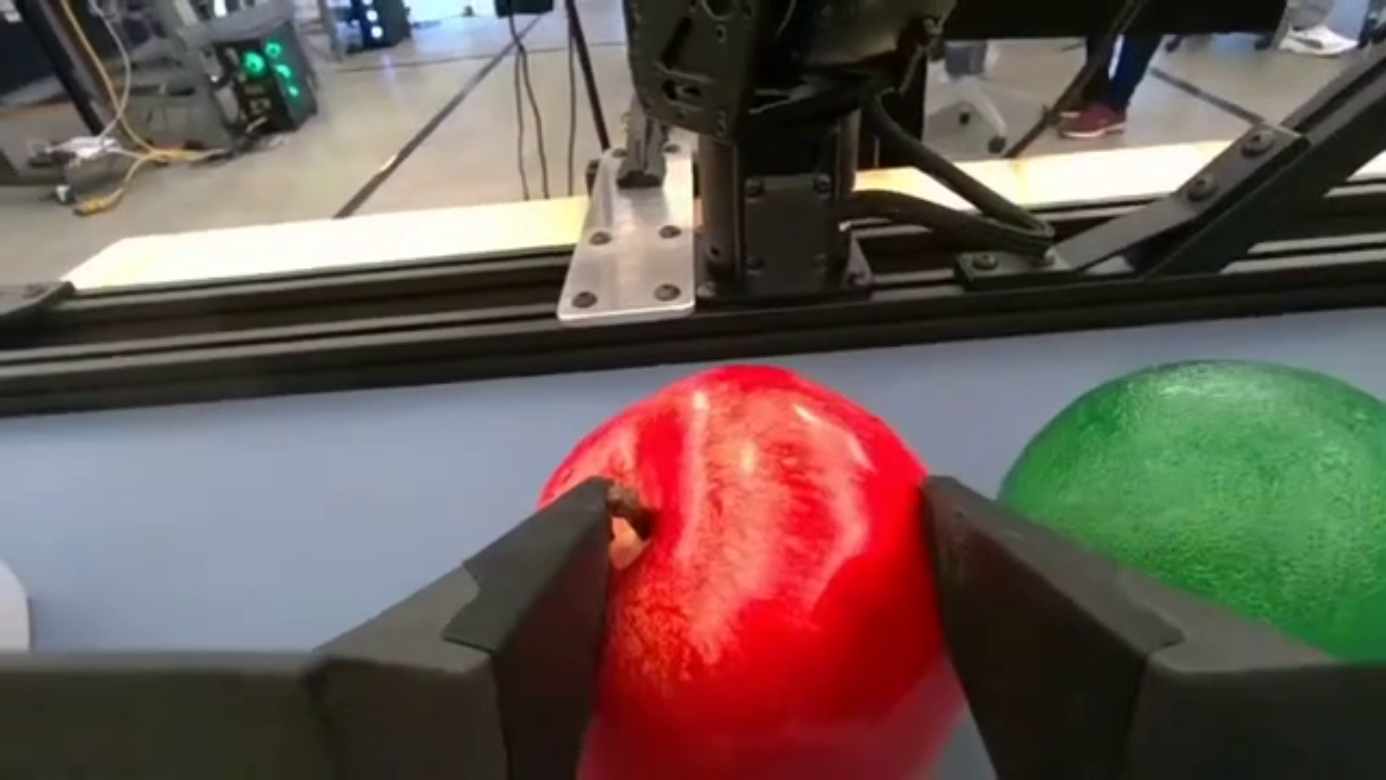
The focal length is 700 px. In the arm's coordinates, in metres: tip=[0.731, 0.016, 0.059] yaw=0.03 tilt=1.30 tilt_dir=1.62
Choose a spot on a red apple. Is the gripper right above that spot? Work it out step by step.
Red apple: at (776, 672)
Spot straight below the gripper: (763, 519)
Gap right in the image ~ -0.001 m
Gap up in the image ~ -0.029 m
Image right, in the arm's axes = (cos(yaw), sin(yaw)) = (cos(0.03), sin(0.03)) = (1.000, 0.030)
Image up, in the arm's axes = (-sin(yaw), cos(yaw)) = (-0.030, 1.000)
Move = gap right * image right + gap up * image up = -0.001 * (1.000, 0.030) + (-0.029) * (-0.030, 1.000) = (0.000, -0.029) m
Goal = tip + move = (0.731, 0.016) + (0.000, -0.029) = (0.731, -0.013) m
Distance to move = sqrt(0.000**2 + (-0.029)**2) = 0.029 m
Lined up (within 0.02 m)? 0.029 >= 0.02, so no
